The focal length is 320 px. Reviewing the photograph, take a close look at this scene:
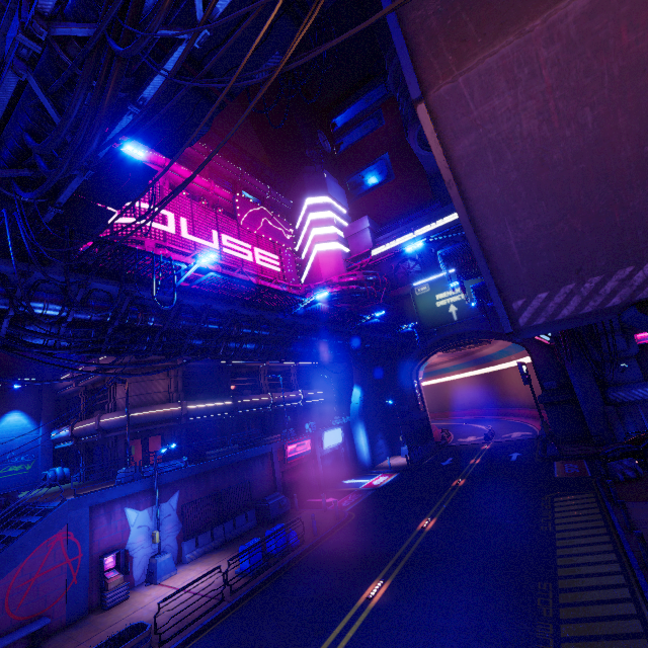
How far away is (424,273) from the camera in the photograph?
39.8 meters

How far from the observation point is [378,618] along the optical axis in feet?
34.1

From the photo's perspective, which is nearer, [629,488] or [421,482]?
[629,488]

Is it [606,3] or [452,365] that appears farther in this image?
[452,365]

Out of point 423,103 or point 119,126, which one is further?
point 119,126

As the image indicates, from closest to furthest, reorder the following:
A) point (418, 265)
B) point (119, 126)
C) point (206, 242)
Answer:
point (119, 126) < point (206, 242) < point (418, 265)

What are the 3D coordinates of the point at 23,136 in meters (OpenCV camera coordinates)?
(-7.31, -4.57, 7.89)

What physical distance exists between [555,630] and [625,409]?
926 inches

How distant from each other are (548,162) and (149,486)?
20586 millimetres

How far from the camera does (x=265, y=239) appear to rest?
3912cm

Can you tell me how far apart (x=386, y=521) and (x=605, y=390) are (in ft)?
71.7

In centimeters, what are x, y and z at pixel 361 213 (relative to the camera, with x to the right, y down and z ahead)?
(632, -1846, 5394)

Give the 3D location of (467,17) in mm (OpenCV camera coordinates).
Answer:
(2125, -4542, 4805)

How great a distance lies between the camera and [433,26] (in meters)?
5.09

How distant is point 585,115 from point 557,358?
31.3m

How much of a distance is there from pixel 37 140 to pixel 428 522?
2159cm

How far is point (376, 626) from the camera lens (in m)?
10.0

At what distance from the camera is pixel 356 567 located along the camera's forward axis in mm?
13828

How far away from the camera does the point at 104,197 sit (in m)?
17.0

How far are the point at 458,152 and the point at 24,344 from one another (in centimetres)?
1411

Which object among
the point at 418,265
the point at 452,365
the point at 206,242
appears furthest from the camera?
the point at 452,365

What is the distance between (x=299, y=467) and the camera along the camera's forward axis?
90.6ft

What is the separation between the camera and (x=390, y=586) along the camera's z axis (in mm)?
11984
